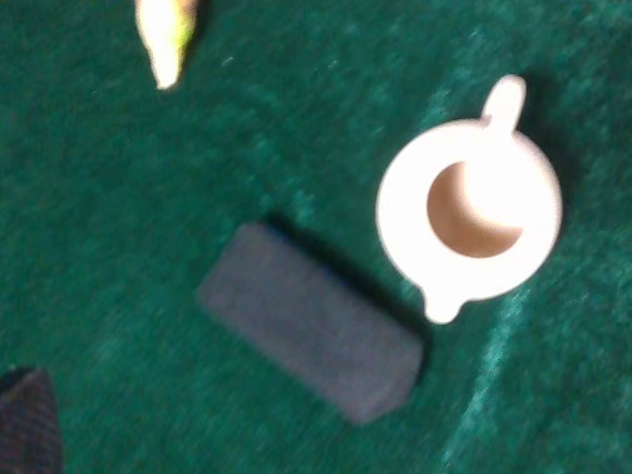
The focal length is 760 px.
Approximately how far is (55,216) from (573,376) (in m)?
0.29

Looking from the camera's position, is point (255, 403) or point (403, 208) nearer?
point (403, 208)

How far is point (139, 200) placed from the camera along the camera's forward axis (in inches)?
16.48

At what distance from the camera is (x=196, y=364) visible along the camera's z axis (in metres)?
0.42

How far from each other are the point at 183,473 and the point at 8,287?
0.14 metres

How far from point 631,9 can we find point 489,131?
12.1 centimetres

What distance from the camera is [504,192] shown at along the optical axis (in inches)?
14.77

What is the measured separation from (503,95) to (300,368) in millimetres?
170

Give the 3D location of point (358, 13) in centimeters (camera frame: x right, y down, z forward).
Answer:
(2.3, -12.1, 41.2)

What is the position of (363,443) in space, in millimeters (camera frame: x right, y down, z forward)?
(26, 112, 419)

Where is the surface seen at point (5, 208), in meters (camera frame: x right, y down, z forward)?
(-0.169, -0.016, 0.423)

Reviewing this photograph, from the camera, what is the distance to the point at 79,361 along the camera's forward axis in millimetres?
424

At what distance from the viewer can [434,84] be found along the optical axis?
41.1cm

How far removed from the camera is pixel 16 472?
0.10 meters

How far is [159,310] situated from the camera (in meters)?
0.42

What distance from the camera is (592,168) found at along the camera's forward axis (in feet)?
1.34

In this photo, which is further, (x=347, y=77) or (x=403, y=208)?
(x=347, y=77)

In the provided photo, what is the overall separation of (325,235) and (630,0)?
0.21 meters

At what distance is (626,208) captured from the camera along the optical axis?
0.41 metres

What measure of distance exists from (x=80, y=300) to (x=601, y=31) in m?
0.32

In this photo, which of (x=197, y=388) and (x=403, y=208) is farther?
(x=197, y=388)
